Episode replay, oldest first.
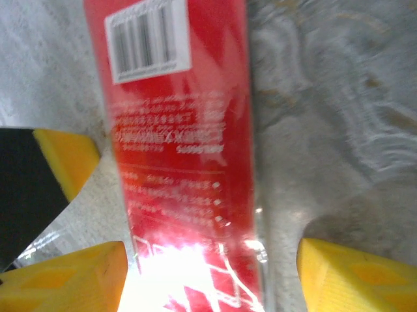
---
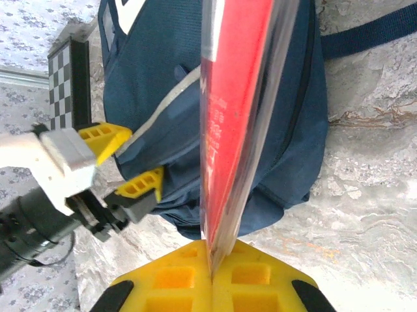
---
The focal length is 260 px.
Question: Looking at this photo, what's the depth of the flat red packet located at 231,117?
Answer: Its depth is about 2.3 inches.

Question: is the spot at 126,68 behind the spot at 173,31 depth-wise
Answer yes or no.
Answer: yes

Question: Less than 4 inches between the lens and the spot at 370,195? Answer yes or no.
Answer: no

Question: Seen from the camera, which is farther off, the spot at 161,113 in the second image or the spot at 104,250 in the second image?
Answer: I think the spot at 104,250 in the second image.

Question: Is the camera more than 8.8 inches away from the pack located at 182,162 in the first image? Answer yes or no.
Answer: no

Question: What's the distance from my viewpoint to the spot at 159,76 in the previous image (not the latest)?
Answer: It's roughly 3.7 inches from the lens.

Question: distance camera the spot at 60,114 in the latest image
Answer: Close to 26.0 inches.

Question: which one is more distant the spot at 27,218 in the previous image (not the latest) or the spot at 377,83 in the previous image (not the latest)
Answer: That's the spot at 27,218 in the previous image (not the latest).

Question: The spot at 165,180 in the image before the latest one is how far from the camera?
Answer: Depth: 4.2 inches.

